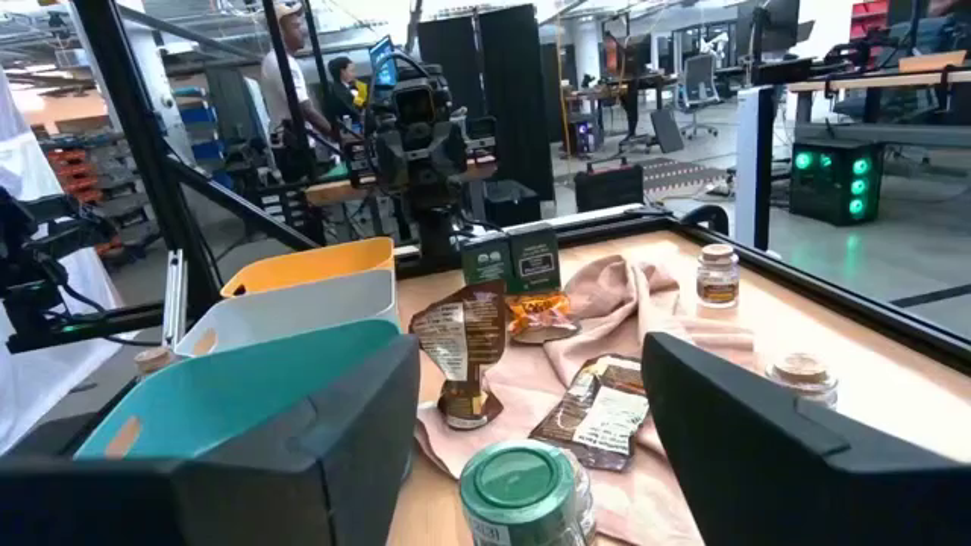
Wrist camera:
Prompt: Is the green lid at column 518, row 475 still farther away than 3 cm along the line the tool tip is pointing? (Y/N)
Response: Y.

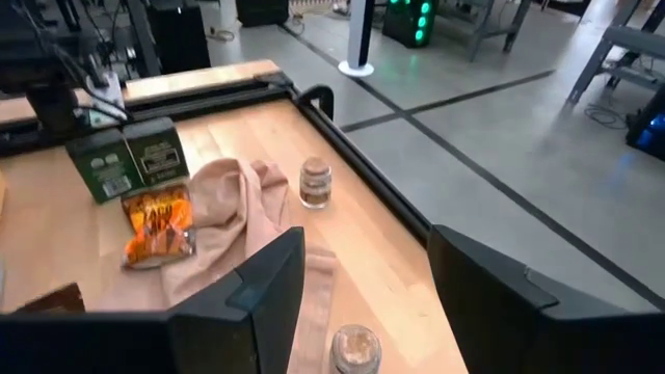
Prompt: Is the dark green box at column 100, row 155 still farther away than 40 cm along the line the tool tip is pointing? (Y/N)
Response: N.

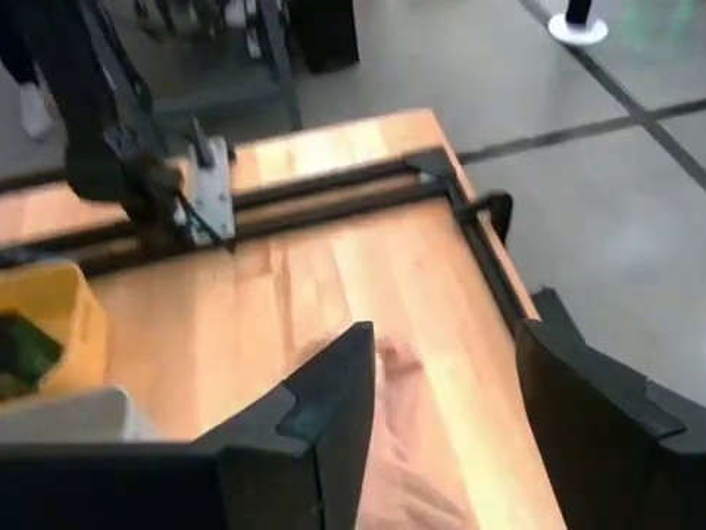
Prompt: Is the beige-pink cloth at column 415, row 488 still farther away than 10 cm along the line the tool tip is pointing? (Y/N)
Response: Y.

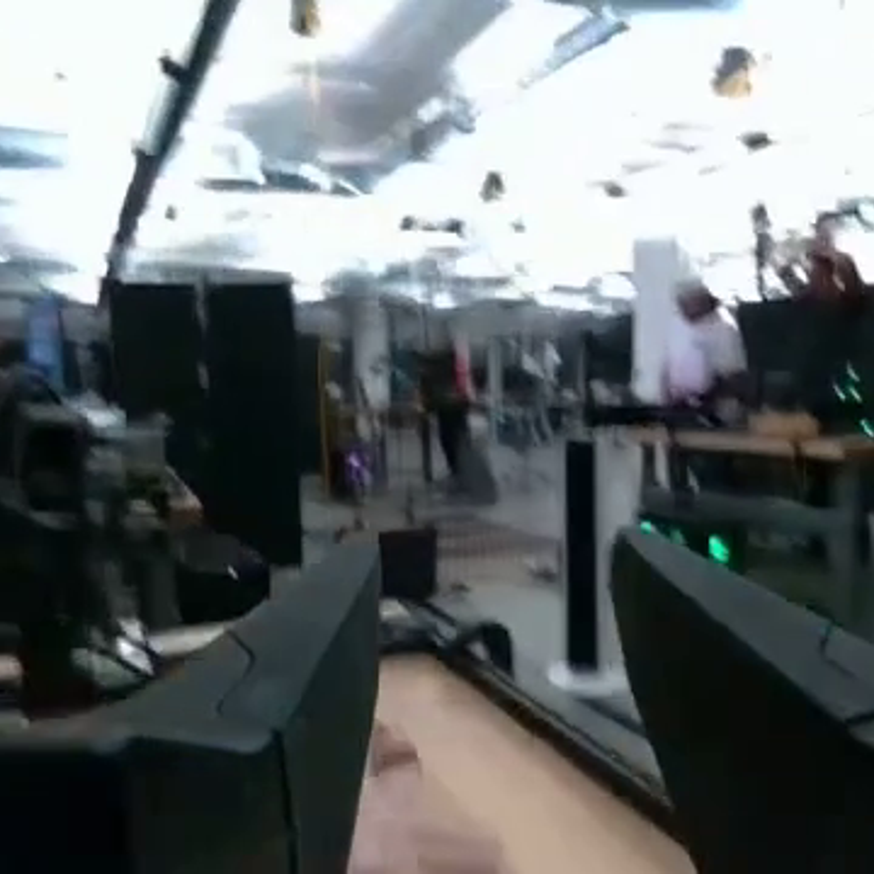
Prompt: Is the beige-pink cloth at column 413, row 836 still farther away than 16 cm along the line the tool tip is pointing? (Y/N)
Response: Y.

